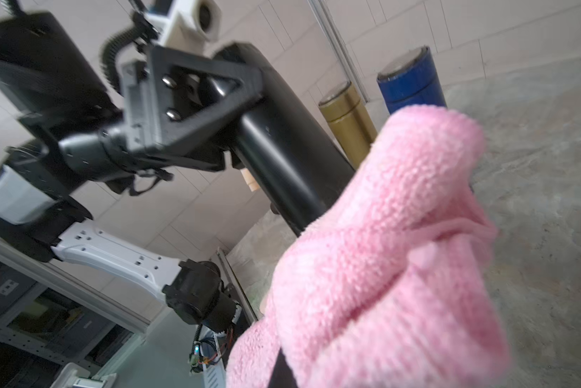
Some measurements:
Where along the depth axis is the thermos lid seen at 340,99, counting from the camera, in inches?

14.5 in

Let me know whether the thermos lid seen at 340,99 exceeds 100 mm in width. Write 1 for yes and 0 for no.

0

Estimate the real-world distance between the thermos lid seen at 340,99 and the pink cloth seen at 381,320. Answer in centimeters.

35.6 cm

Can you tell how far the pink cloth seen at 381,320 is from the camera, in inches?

2.2 in

